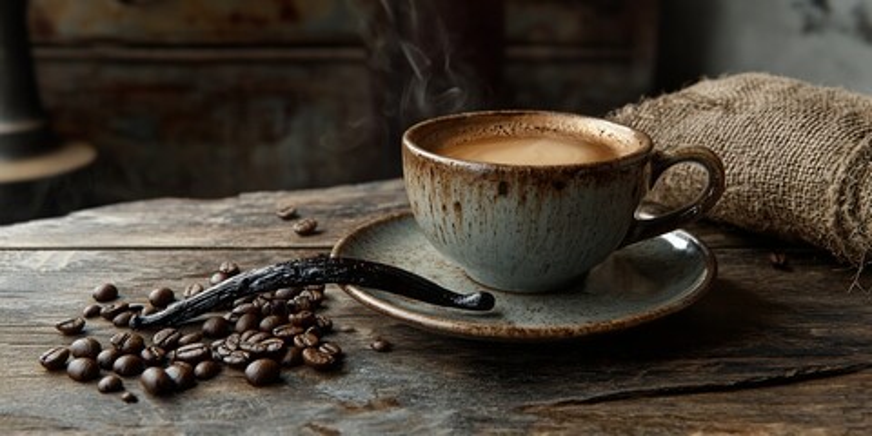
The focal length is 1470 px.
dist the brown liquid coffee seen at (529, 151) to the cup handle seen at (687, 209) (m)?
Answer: Roughly 0.070 m.
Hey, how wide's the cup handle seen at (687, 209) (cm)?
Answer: About 2.9 cm, judging by the image.
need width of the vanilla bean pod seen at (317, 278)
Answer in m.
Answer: I'd put it at 0.009 m.
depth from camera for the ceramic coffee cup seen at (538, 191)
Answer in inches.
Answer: 22.0 in or so.
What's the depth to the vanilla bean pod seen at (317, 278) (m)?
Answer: Estimated at 0.569 m.
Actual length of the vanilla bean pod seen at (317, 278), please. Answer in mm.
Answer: I make the vanilla bean pod seen at (317, 278) about 139 mm.
